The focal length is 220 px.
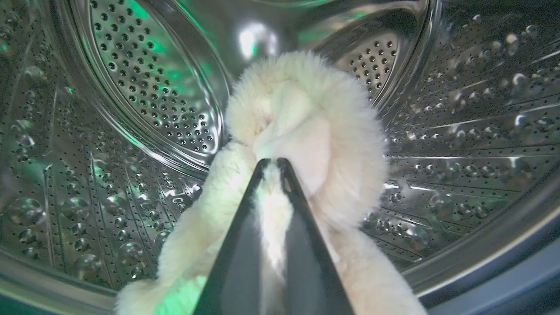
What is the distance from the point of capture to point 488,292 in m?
0.120

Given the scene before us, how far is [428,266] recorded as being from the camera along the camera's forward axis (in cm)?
15.3

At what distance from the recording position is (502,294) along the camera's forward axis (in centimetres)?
11.4

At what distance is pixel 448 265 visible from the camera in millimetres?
143

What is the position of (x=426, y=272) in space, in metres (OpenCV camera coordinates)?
(0.109, 0.087, 0.151)

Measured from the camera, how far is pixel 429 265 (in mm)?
152

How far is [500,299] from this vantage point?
0.114 metres

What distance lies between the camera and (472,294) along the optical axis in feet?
0.409

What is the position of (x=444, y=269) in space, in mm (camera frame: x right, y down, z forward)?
(117, 82, 143)

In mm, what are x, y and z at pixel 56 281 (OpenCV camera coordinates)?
(-130, 76, 118)

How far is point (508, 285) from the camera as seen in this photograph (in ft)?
0.375

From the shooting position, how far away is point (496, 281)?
0.119 metres
